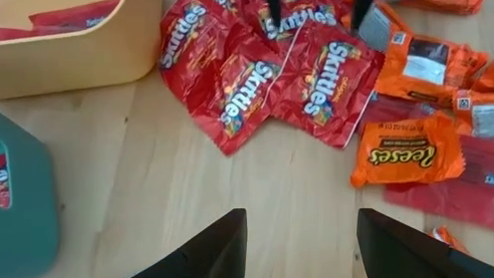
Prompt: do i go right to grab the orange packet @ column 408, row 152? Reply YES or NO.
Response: YES

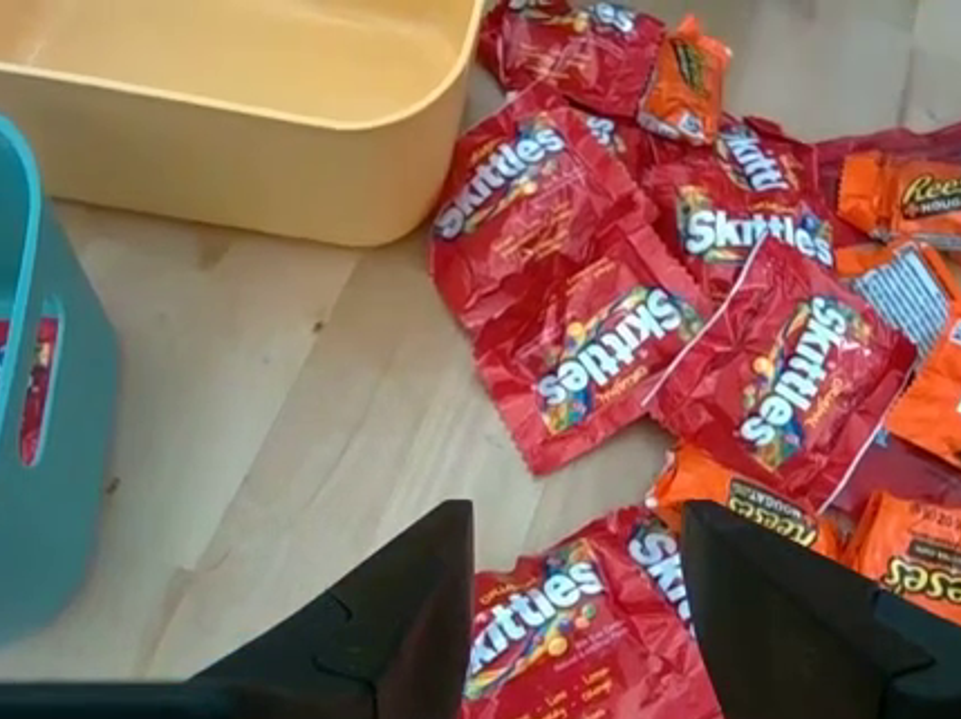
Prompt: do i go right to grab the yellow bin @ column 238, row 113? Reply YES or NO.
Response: NO

